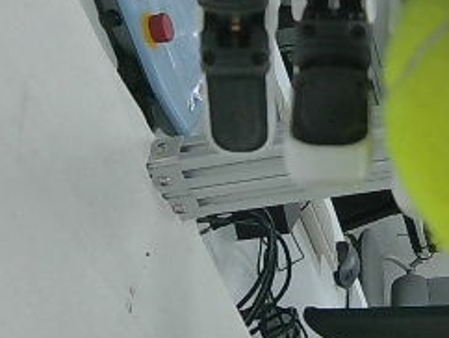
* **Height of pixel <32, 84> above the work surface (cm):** 0.0
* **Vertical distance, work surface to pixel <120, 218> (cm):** 0.0
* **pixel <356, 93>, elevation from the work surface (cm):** 24.9
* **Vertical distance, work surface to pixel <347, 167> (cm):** 24.5
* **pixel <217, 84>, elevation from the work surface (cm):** 21.8
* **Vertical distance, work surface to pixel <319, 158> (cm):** 23.9
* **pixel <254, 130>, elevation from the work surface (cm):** 22.2
